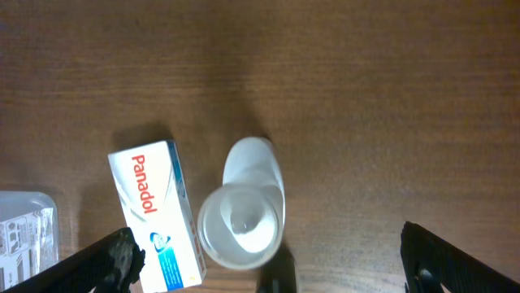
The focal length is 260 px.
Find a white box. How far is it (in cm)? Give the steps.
Pixel: (147, 172)
Edges: (127, 225), (190, 210)
Size in pixels = sqrt((190 - 127)^2 + (225 - 210)^2) = 65 px
True size: about 5.1 cm
Depth = focal length * true size / size in pixels = 260 * 5.1 / 65 = 20.4 cm
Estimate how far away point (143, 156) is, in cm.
21.1
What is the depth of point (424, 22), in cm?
21.6
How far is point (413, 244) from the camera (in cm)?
8.6
